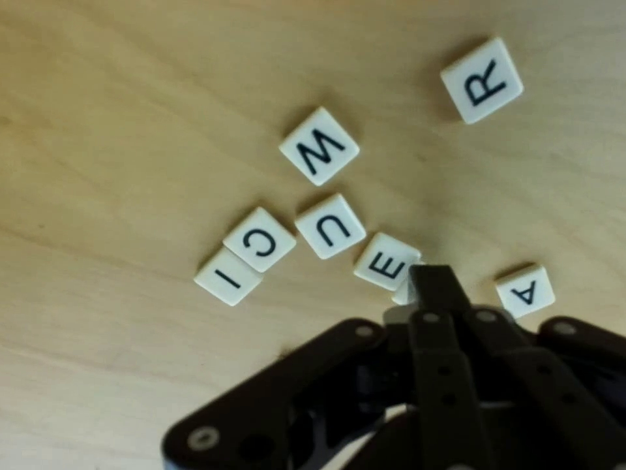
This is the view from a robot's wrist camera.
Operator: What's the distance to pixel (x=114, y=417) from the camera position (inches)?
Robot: 8 in.
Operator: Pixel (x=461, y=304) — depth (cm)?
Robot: 13 cm.
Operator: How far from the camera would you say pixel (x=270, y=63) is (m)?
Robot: 0.14 m.
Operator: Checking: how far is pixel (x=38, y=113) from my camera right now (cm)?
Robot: 15 cm.
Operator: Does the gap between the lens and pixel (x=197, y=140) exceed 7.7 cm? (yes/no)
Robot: Yes.
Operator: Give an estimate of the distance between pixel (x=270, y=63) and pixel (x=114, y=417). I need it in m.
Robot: 0.17 m.
